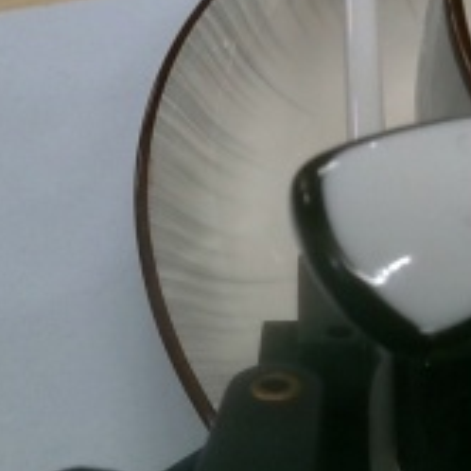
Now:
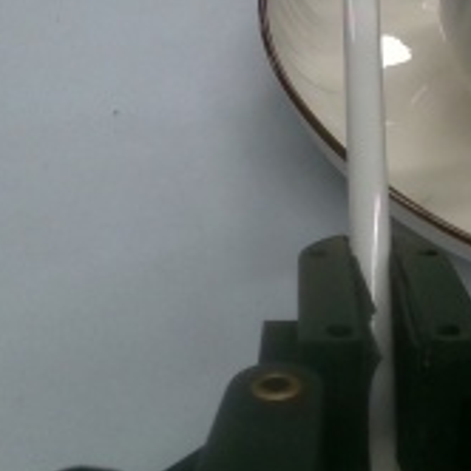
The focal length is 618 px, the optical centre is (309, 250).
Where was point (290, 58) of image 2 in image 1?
[202, 256]
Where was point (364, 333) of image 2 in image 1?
on the gripper
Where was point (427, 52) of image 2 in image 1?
hidden
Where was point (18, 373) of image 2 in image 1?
out of view
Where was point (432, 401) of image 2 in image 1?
on the gripper
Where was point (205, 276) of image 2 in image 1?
out of view
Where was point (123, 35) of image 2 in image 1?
out of view
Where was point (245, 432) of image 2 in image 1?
on the gripper
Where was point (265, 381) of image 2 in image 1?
on the gripper
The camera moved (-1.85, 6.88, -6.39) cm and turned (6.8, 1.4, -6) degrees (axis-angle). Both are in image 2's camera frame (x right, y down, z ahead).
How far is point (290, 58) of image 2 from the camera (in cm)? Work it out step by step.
Match in image 1: (202, 256)
Lens distortion: small
With the camera's turn undone = (202, 256) rotated by (-6.8, -1.4, 6) degrees = (182, 318)
Shift in y = 318 - 58 = 260 px
Pixels from centre = 318 - 250 = 68 px
Depth = (focal length * move down - pixels from centre * move ahead) / shift = (618 * 6.88 - 68 * (-6.39)) / 260 = (4251.84 - (-434.52)) / 260 = 4686.36 / 260 = 18.0 cm
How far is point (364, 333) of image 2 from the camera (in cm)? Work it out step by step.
Match in image 1: it moves with the camera, so can't triangulate
Depth by eye ~ 7.9 cm
